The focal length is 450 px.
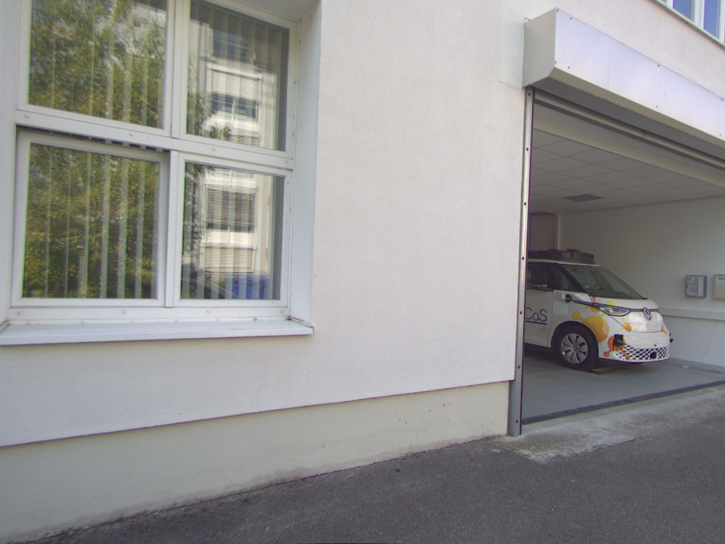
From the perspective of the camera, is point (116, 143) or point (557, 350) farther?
point (557, 350)

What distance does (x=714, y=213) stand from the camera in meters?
8.20

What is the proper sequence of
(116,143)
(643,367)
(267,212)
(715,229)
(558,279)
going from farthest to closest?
(558,279)
(715,229)
(643,367)
(267,212)
(116,143)

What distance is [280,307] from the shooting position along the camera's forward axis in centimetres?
346

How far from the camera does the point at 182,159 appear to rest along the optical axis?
129 inches

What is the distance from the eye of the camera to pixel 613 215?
31.9 ft

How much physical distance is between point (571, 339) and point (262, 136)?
6.45 m

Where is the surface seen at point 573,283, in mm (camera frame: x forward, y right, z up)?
(7831, 3659, -183)

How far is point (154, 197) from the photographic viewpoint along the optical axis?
3.03m

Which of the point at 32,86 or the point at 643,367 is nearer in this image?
the point at 32,86

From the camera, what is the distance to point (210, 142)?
125 inches

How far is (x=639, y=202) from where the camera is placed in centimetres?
931

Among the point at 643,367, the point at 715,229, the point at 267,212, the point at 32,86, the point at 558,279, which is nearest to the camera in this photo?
the point at 32,86

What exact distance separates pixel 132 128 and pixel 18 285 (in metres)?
1.17

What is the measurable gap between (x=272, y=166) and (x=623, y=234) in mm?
8542

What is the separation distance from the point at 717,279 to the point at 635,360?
6.46 feet

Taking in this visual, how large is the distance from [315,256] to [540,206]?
943 centimetres

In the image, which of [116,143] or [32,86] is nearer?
[32,86]

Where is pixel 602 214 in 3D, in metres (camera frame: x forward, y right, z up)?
(9.91, 5.24, 1.22)

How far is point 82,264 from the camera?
287 centimetres

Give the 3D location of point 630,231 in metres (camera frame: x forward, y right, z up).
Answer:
(9.46, 5.60, 0.81)

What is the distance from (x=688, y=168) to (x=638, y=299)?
2.13 metres

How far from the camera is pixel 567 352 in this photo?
7721 millimetres
